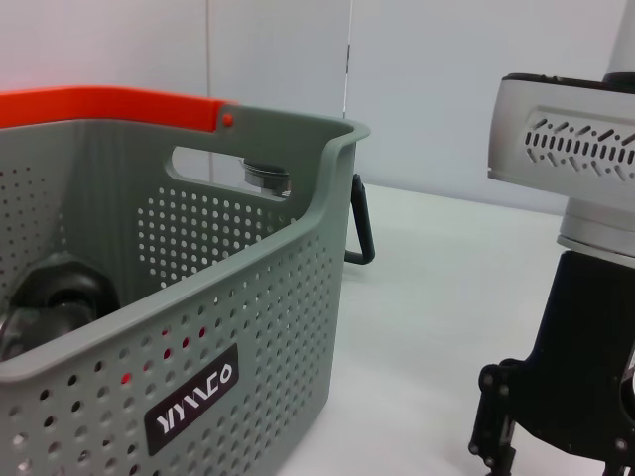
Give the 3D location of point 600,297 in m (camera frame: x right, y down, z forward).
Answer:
(0.124, 0.024, 0.260)

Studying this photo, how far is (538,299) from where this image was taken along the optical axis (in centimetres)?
59.2

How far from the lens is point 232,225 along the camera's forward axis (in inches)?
17.87

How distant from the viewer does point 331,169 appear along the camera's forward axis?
0.311 meters

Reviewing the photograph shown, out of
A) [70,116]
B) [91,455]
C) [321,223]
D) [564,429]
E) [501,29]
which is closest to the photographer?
[91,455]

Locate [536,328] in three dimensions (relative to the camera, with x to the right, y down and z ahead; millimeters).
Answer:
(199, 77, 537)

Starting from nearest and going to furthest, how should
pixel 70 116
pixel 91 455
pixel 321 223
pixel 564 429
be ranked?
pixel 91 455 < pixel 564 429 < pixel 321 223 < pixel 70 116

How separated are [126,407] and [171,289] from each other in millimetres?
45

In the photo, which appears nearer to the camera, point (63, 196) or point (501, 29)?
point (63, 196)

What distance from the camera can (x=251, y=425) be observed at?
0.304 meters

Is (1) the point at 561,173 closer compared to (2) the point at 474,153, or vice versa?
(1) the point at 561,173

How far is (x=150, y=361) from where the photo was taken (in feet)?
0.734

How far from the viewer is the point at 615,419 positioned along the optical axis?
0.883 ft

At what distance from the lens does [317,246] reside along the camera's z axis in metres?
0.331

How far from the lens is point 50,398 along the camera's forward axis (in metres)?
0.189

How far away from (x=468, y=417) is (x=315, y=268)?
0.168m

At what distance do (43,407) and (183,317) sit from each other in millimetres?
60

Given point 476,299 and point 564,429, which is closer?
point 564,429

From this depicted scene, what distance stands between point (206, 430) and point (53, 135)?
0.282 metres

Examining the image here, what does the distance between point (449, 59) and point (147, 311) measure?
763 mm

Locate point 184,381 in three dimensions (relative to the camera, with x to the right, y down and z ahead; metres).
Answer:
(-0.051, 0.056, 0.244)

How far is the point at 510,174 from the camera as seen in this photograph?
0.258 meters

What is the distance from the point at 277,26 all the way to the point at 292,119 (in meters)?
0.360
